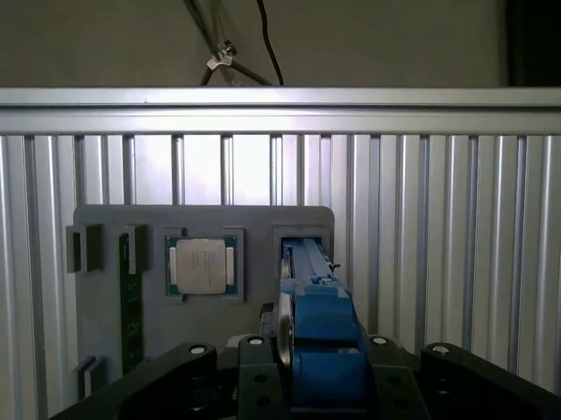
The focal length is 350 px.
With the spot at pixel (221, 164) as zero, what's the depth of the spot at pixel (231, 69)?

0.608 m.

